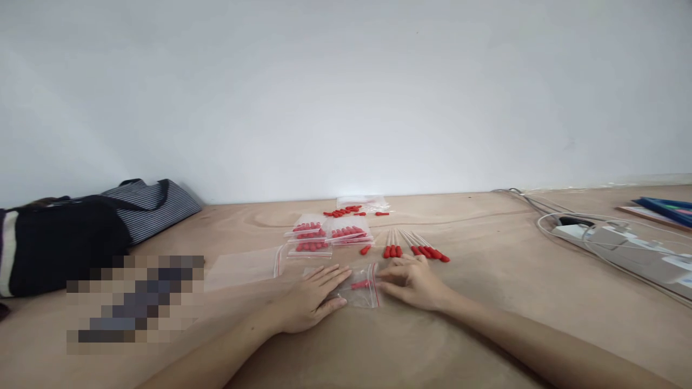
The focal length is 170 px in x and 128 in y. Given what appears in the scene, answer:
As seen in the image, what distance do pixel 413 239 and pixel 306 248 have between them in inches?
10.33

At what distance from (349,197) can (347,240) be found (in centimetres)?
28.4

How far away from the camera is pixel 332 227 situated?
1.509 ft

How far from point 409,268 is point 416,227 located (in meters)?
0.232

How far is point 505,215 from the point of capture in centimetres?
53.3

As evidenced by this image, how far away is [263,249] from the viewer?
1.330ft

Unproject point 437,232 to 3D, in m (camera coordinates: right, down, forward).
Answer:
(0.223, 0.135, 0.454)

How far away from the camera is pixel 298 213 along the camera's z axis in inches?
22.35

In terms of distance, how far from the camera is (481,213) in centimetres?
55.0

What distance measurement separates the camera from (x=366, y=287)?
0.287 meters

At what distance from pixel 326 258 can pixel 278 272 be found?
3.88 inches

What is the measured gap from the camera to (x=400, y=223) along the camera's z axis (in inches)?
19.59

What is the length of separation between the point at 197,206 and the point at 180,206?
0.222 feet

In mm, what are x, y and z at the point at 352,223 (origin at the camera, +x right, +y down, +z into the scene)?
(-6, 108, 482)

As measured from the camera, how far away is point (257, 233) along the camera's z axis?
1.526 feet

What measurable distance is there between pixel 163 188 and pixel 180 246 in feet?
0.840

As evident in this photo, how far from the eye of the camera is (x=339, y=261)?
0.364 m

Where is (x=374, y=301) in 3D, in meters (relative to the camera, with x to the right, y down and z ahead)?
(0.031, 0.220, 0.264)
